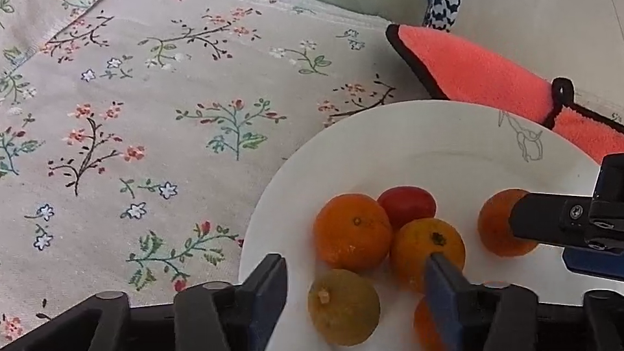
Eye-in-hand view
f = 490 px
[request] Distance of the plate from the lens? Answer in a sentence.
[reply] From where the picture was taken, the plate is about 9.8 inches away.
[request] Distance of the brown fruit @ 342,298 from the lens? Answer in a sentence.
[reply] From where the picture was taken, the brown fruit @ 342,298 is about 6.7 inches away.
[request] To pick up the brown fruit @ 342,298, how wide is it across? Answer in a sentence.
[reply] Side to side, the width of the brown fruit @ 342,298 is about 1.0 inches.
